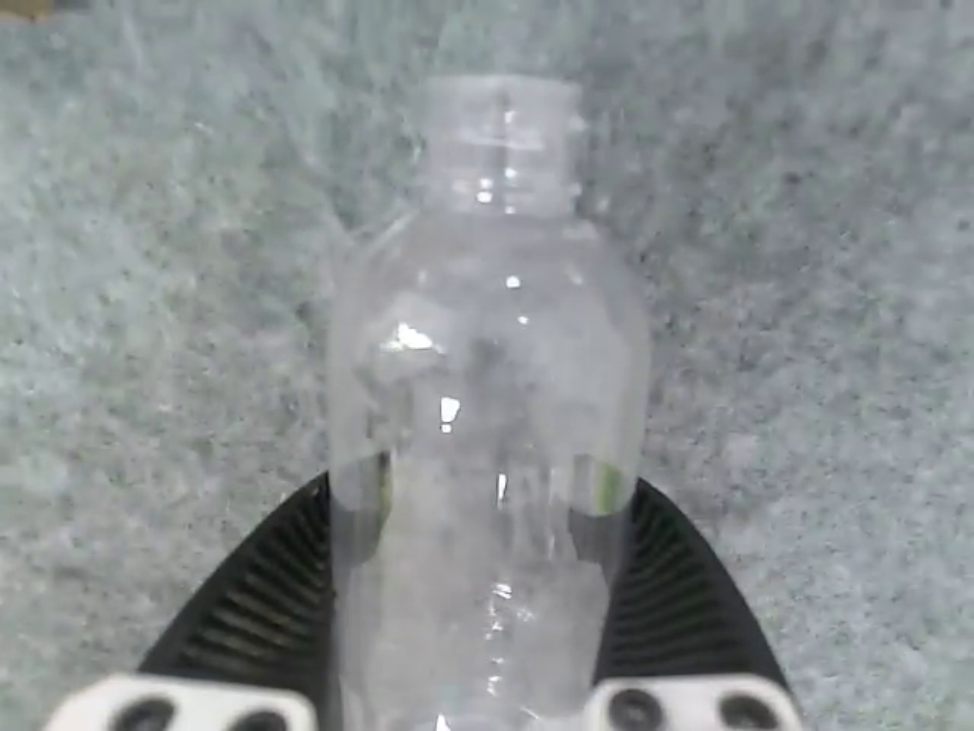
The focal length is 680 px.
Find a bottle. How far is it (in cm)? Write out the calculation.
Position in the image: (489, 341)
Opposite edges: (329, 403), (646, 403)
Size in the image = 646 - 329 = 317 px
True size ≈ 6.6 cm
Distance from the camera = focal length · true size / size in the image = 680 · 6.6 / 317 = 14.2 cm
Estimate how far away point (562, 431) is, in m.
0.14
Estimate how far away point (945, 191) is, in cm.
14.2
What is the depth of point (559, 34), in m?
0.13
